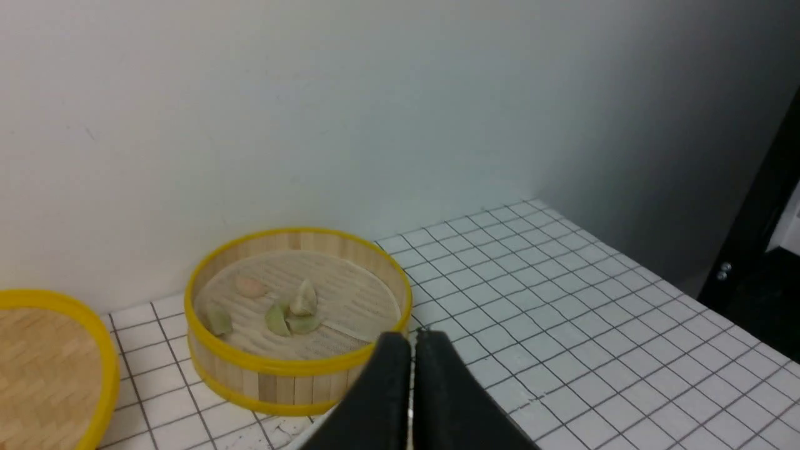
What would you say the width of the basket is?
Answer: Around 231 mm across.
